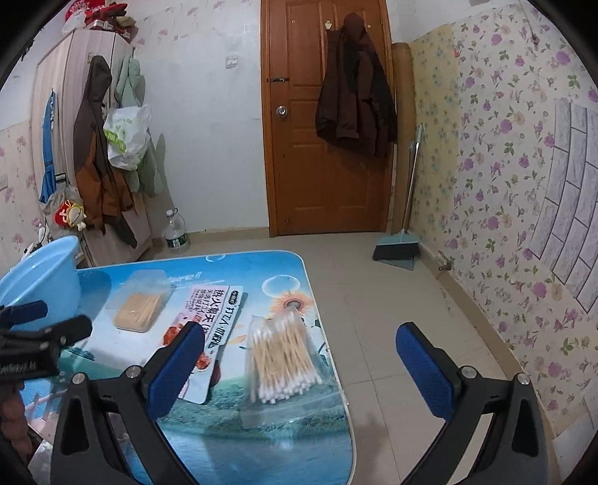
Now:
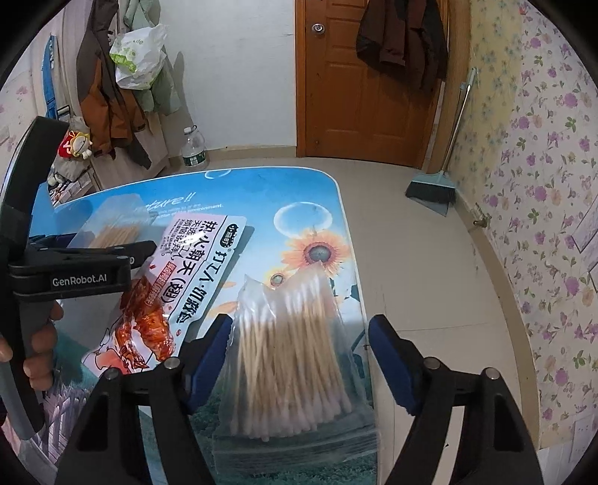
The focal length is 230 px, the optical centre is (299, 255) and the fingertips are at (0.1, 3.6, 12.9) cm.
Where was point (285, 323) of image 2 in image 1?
[276, 337]
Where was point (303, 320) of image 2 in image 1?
[287, 336]
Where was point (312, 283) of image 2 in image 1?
[289, 316]
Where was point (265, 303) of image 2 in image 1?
[264, 328]
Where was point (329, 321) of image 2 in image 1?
[302, 337]
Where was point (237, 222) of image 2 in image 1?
[237, 289]
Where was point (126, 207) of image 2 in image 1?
[154, 279]
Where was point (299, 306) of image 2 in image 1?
[284, 328]
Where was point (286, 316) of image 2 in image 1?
[277, 334]
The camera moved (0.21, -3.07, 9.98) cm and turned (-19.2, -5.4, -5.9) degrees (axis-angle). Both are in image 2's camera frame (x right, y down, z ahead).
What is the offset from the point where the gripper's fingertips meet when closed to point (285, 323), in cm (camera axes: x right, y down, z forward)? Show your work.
Match in image 1: (276, 337)
Lens distortion: small
Corrected for the turn = (276, 337) rotated by (19.2, 5.4, 5.9) degrees = (295, 255)
Disparity in y = 255 - 323 = -68 px
Pixels from centre = 255 - 255 = 0 px
Depth = (focal length * move down - pixels from centre * move ahead) / disparity = (230 * (-3.07) - 0 * 9.98) / (-68) = (-706.1 - 0) / (-68) = -706.1 / (-68) = 10.4 cm
Right of the camera = (x - centre x) * depth / focal length = (285 - 299) * 10.4 / 230 = -0.6 cm
Down from the camera = (y - centre y) * depth / focal length = (323 - 255) * 10.4 / 230 = 3.1 cm
From the fingertips = (right, down, depth) - fingertips = (-0.6, 3.1, 10.4) - (0.1, 3.6, 12.9) = (-0.7, -0.5, -2.5) cm
Would the fingertips close on that exact spot? maybe
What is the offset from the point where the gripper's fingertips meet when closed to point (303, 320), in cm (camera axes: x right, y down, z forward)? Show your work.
Match in image 1: (287, 336)
Lens distortion: small
Corrected for the turn = (287, 336) rotated by (19.2, 5.4, 5.9) degrees = (305, 255)
Disparity in y = 255 - 320 = -65 px
Pixels from centre = 255 - 255 = 0 px
Depth = (focal length * move down - pixels from centre * move ahead) / disparity = (230 * (-3.07) - 0 * 9.98) / (-65) = (-706.1 - 0) / (-65) = -706.1 / (-65) = 10.9 cm
Right of the camera = (x - centre x) * depth / focal length = (303 - 299) * 10.9 / 230 = 0.2 cm
Down from the camera = (y - centre y) * depth / focal length = (320 - 255) * 10.9 / 230 = 3.1 cm
From the fingertips = (right, down, depth) - fingertips = (0.2, 3.1, 10.9) - (0.1, 3.6, 12.9) = (0.1, -0.5, -2.0) cm
Would the fingertips close on that exact spot? yes
